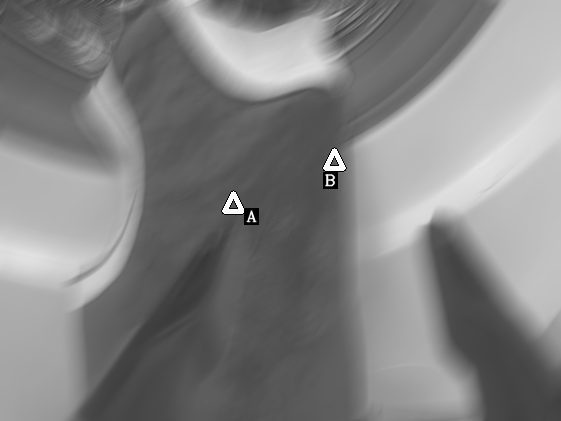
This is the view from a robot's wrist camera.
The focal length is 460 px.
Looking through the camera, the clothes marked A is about 22.7 centimeters away.
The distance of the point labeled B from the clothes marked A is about 5.3 centimeters.
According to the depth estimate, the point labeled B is 22.5 centimeters from the camera.
